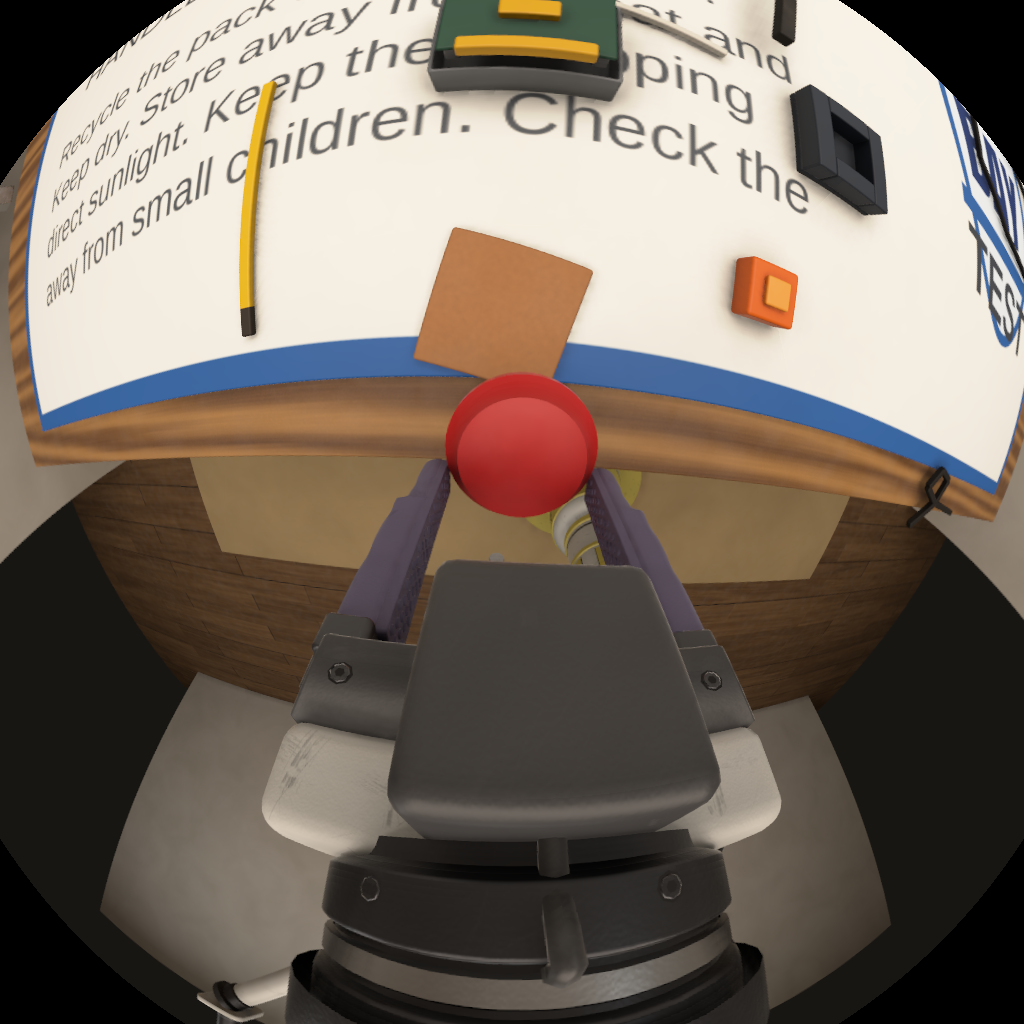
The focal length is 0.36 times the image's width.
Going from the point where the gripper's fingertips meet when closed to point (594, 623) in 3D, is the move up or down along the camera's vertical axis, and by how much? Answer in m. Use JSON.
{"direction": "down", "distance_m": 0.028}

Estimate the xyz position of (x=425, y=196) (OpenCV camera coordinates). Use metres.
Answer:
(-0.056, -0.204, 0.170)

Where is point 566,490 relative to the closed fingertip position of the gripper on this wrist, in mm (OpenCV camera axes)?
(19, 6, -19)

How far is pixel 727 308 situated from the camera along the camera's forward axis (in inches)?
8.02

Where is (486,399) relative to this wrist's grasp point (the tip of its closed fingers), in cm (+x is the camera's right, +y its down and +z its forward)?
(-1.3, -2.8, -3.1)

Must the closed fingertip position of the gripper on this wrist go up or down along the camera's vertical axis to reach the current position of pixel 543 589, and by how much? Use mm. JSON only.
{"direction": "down", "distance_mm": 25}

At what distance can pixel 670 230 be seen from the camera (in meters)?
0.179

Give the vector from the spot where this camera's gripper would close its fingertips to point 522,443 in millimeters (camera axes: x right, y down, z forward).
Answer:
(1, -11, -32)

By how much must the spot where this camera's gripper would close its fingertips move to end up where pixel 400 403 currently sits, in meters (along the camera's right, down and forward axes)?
(-0.085, -0.065, 0.084)

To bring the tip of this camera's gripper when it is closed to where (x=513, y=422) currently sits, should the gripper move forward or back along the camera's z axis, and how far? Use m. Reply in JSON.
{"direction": "back", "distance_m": 0.035}

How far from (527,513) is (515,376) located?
0.188ft

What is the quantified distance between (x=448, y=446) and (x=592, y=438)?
0.061 m

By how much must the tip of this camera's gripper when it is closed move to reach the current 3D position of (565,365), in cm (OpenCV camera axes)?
(3.3, -8.4, 6.5)

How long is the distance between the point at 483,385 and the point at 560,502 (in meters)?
0.058

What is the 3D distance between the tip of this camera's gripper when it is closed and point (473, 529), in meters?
1.104

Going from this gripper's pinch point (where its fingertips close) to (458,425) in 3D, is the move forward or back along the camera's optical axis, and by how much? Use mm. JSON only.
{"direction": "back", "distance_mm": 23}

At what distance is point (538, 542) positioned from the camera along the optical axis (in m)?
1.288

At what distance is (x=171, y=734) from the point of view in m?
1.495

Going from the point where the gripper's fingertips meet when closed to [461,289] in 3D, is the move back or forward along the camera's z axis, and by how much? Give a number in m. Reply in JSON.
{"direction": "forward", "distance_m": 0.034}

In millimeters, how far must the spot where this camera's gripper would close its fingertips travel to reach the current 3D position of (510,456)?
30
